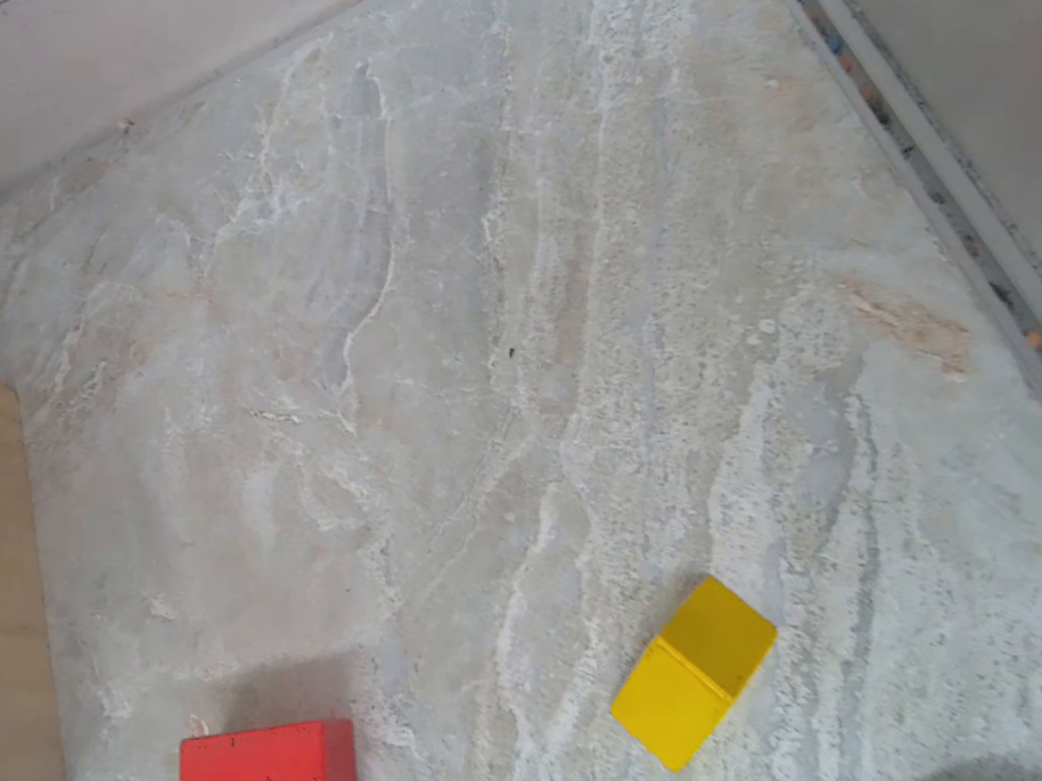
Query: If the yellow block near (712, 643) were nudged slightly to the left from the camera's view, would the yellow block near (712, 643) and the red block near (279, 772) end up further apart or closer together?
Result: Closer together
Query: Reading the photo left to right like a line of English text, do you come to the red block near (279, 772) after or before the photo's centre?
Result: Before
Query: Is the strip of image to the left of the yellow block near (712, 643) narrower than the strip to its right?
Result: No
